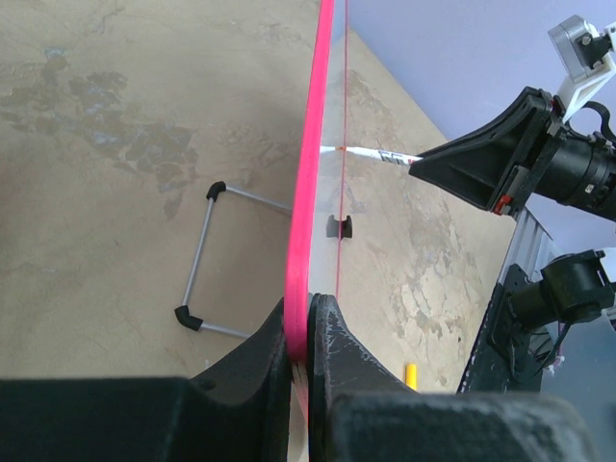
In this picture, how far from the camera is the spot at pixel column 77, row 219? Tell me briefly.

About 35.0 cm.

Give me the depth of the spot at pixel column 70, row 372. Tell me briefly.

I'd estimate 29.8 cm.

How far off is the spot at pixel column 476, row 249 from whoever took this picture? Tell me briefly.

I'd say 67.5 cm.

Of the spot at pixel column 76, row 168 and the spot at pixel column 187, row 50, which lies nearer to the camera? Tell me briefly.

Should be the spot at pixel column 76, row 168.

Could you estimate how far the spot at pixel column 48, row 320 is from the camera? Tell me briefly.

That's 30.6 cm.

